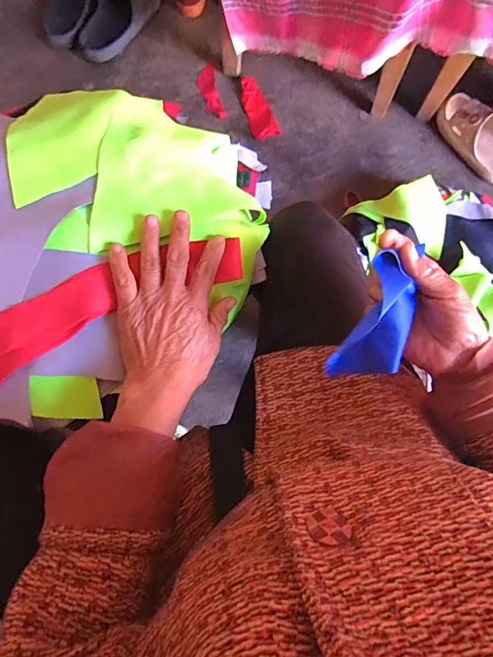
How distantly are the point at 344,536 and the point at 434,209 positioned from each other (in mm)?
775

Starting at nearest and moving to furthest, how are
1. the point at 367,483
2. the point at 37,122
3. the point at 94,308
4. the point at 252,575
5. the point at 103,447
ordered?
the point at 252,575
the point at 367,483
the point at 103,447
the point at 94,308
the point at 37,122

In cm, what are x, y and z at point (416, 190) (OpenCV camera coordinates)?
(33.3, -26.9, 83.3)

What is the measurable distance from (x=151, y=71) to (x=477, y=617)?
1171mm

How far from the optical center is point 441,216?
847mm

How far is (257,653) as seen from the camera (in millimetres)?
172

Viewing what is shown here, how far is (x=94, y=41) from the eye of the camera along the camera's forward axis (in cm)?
101.8

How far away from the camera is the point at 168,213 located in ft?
1.32

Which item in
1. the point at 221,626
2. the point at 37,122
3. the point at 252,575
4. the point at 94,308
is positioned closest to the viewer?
the point at 221,626

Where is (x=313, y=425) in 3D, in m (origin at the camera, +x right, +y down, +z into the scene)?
(0.064, 0.092, 0.397)

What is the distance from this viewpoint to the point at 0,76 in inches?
40.09

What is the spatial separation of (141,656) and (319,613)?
130mm

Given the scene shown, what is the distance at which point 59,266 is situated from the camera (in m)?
0.39

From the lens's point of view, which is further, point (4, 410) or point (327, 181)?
point (327, 181)

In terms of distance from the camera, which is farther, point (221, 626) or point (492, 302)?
point (492, 302)

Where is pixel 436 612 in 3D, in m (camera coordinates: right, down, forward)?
(0.088, 0.133, 0.192)

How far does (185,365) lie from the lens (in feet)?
1.20

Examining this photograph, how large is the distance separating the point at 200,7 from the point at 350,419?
1.05 metres

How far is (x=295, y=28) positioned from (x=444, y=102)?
37.8 centimetres

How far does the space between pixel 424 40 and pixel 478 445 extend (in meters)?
0.69

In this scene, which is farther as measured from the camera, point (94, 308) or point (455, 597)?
point (94, 308)

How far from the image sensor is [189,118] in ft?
3.15

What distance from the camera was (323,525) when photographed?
0.24 meters
